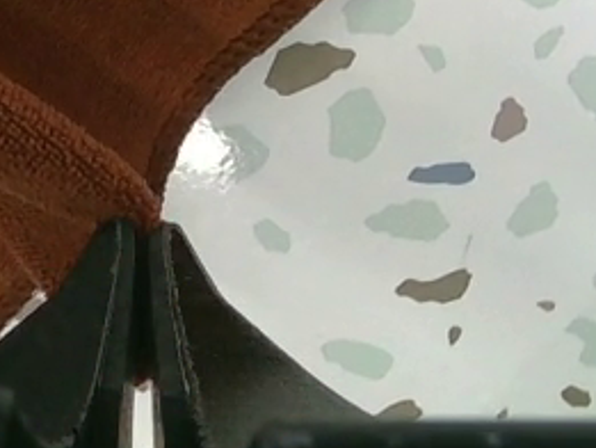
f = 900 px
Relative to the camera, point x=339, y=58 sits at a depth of 8 inches.
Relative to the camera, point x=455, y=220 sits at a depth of 9 inches.
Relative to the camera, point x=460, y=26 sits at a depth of 8 inches.
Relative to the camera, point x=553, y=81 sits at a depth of 9 inches.
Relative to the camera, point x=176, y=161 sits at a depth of 8 inches.
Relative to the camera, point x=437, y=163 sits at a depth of 9 inches.
